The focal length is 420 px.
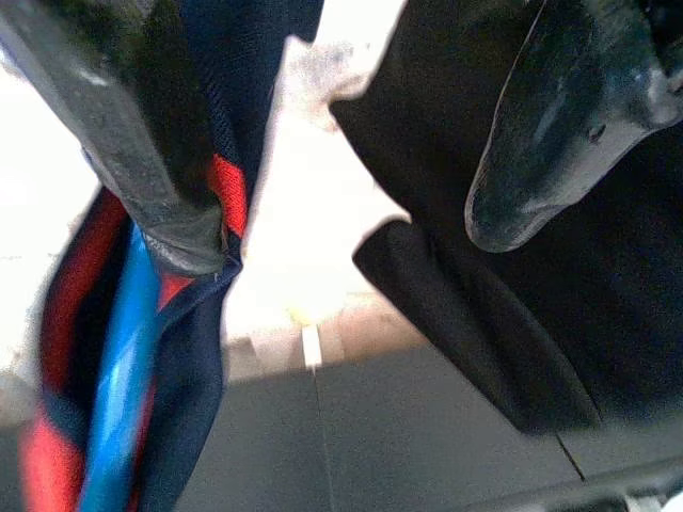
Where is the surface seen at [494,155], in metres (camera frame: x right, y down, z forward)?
(0.030, -0.021, 0.083)

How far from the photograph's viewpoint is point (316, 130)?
83.4 cm

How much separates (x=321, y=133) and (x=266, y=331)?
0.53 meters

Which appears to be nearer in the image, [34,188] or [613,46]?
[613,46]

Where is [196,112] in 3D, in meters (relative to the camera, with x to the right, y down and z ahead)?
(-0.022, -0.023, 0.065)

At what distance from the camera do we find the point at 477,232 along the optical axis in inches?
3.98

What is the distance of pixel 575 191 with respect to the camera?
0.241 ft

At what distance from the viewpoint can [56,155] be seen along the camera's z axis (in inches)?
30.89

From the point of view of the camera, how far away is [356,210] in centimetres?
94.2

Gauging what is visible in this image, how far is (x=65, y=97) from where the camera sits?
0.06 metres

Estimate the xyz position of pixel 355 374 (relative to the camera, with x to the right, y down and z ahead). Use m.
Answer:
(0.030, 0.240, 0.892)

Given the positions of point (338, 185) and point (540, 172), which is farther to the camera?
point (338, 185)

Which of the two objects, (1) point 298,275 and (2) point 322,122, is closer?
(2) point 322,122

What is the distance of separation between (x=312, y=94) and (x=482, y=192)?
2.536 ft

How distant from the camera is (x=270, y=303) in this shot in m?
1.05

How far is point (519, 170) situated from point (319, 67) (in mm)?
781

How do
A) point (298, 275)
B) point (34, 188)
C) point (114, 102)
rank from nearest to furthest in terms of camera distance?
point (114, 102) < point (34, 188) < point (298, 275)

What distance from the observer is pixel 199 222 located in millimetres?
75

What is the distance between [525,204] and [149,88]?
0.07m

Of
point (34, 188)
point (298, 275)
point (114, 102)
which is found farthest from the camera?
point (298, 275)

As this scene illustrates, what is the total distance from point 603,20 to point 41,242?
1.05m

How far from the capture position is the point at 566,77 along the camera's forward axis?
0.06 meters

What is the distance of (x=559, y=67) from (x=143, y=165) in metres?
0.06
